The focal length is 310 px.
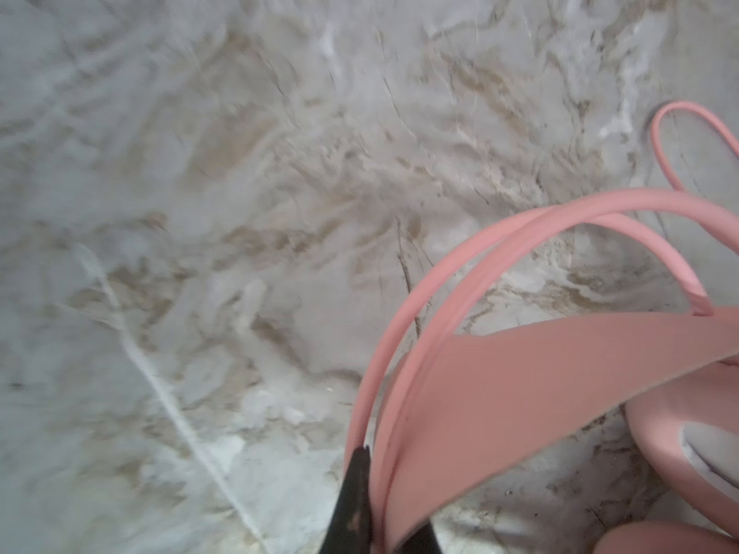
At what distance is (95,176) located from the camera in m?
0.191

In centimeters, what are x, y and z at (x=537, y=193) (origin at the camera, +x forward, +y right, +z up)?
(19.4, 10.7, 4.9)

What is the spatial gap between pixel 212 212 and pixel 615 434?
0.263m

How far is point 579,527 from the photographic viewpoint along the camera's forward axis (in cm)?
15.9

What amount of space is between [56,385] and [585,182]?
324 mm

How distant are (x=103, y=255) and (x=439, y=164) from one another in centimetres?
20.0

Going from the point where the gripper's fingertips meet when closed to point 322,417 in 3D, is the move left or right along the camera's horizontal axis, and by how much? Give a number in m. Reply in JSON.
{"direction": "left", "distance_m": 0.029}

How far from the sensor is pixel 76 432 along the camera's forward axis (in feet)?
0.545

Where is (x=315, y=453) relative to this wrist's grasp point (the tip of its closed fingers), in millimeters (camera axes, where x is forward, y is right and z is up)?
(74, -33, -34)

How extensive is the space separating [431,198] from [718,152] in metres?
0.201

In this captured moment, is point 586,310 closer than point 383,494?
No

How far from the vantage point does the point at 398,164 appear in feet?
0.640

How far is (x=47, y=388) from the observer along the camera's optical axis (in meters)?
0.170

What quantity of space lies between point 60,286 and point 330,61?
0.198 meters

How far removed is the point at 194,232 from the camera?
0.186 m

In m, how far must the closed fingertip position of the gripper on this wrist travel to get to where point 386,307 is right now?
0.096

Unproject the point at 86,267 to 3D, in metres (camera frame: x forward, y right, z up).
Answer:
(0.181, -0.156, 0.005)

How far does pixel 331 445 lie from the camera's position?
0.544 feet

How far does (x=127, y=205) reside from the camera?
7.40 inches

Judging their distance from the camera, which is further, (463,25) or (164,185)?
(463,25)

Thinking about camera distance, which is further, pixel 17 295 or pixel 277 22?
pixel 277 22

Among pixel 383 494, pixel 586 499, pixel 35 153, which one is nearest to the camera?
pixel 383 494

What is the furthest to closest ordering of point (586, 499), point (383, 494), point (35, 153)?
1. point (35, 153)
2. point (586, 499)
3. point (383, 494)

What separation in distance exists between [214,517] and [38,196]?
0.192m

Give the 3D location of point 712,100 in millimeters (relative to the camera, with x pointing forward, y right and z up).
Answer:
(208, 237, 114)

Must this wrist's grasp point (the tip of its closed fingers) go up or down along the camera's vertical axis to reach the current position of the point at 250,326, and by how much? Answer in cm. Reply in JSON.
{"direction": "up", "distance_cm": 2.9}

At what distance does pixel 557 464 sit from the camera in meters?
0.165
